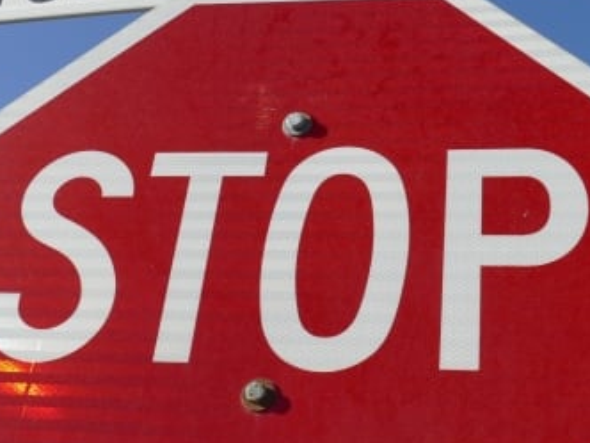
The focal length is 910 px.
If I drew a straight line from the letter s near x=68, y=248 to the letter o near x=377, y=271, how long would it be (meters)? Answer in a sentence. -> In the real scene, the letter s near x=68, y=248 and the letter o near x=377, y=271 are separated by 0.261 m, point to point.
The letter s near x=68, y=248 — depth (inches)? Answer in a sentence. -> From the lens, the letter s near x=68, y=248 is about 30.1 in away.
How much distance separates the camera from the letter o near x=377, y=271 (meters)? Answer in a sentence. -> Relative to the camera, the letter o near x=377, y=271 sits at a depth of 0.702 m.
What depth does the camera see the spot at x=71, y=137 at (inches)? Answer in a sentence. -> The range from the camera to the spot at x=71, y=137 is 32.4 in.
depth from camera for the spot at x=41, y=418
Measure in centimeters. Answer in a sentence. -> The spot at x=41, y=418 has a depth from the camera of 68.7 cm.
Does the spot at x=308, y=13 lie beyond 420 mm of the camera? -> yes
